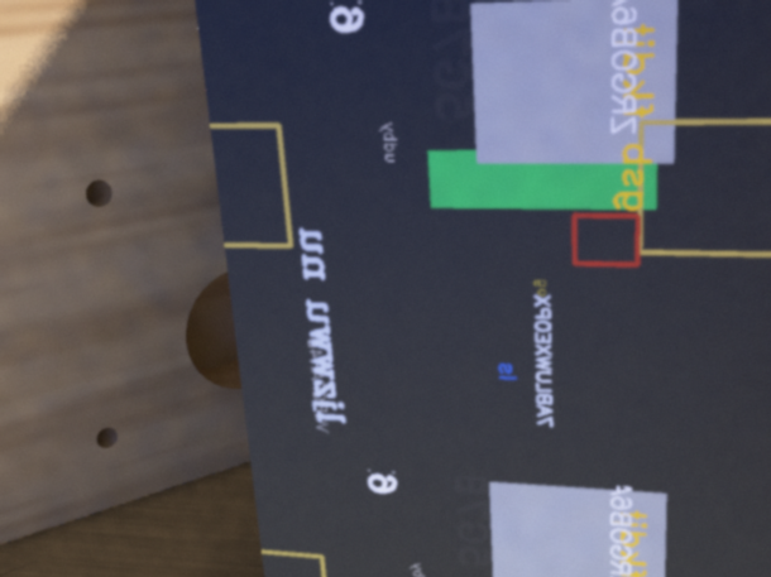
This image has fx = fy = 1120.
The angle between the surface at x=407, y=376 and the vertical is 0 deg.
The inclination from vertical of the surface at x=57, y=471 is 0 deg.
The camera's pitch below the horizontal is 17 deg.
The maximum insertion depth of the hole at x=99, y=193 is 1 centimeter.
